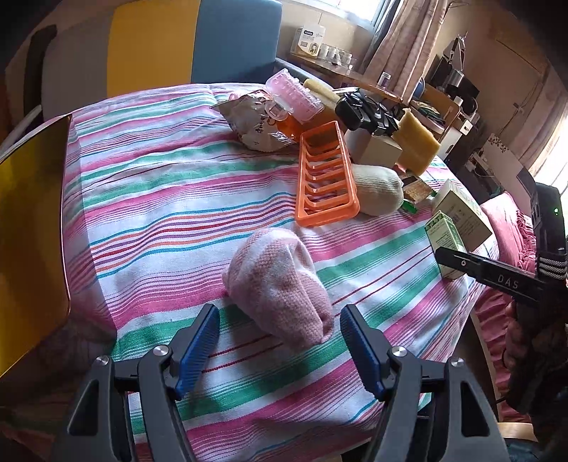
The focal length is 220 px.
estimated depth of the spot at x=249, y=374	105 mm.
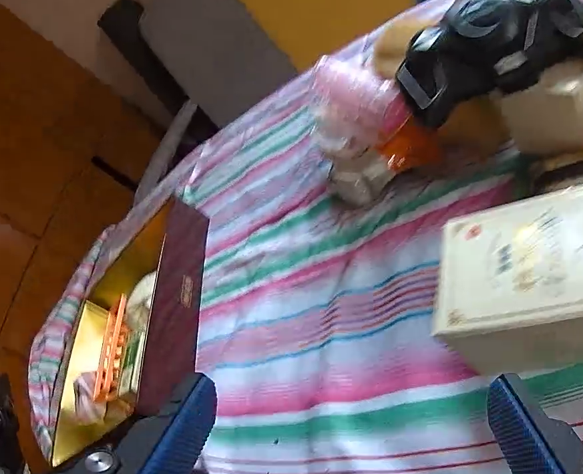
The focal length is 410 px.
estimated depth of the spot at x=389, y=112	224 mm.
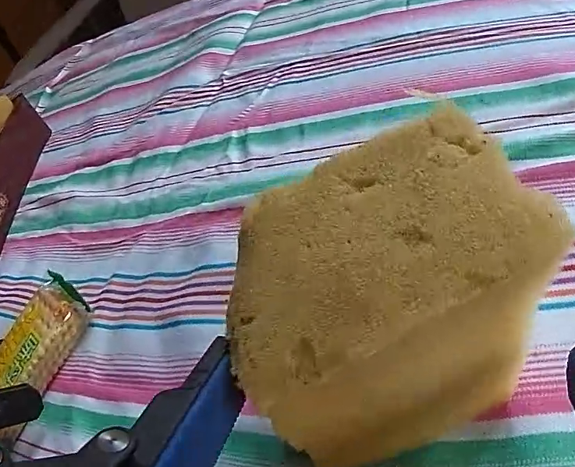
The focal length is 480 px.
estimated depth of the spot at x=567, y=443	115 mm.
